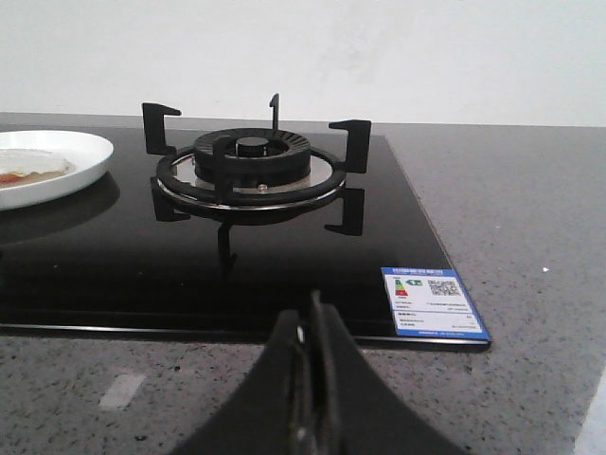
| nearest to cam (the point at (70, 275)|the point at (269, 176)) | the point at (70, 275) |
| nearest to cam (the point at (536, 330)|the point at (485, 73)) | the point at (536, 330) |
| nearest to cam (the point at (19, 90)|the point at (24, 362)) | the point at (24, 362) |
| the point at (70, 275) to the point at (200, 411) straight line | 138 mm |
| the point at (200, 411) z distance from camera | 197 mm |
